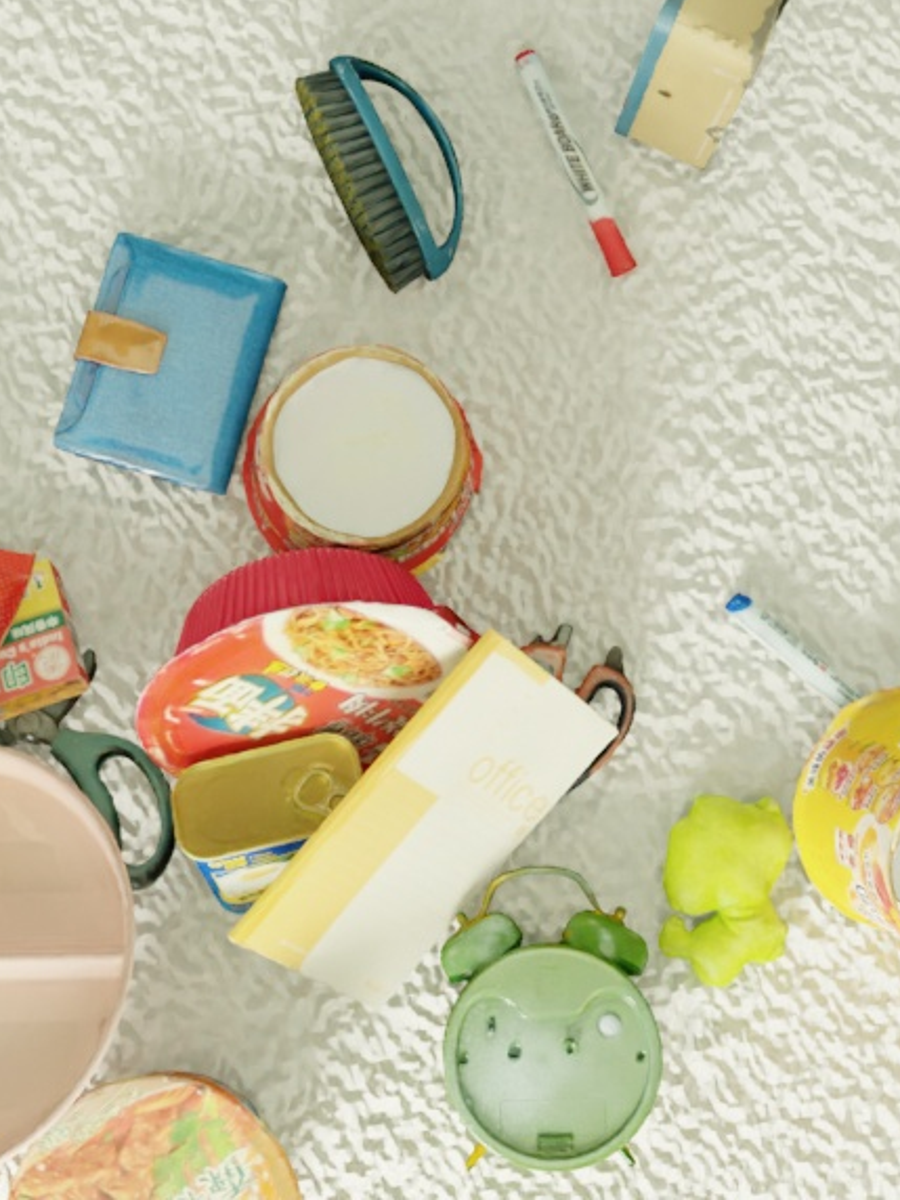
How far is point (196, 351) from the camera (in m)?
1.085
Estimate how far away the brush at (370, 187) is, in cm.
111.2
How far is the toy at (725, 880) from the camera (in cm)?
106.5
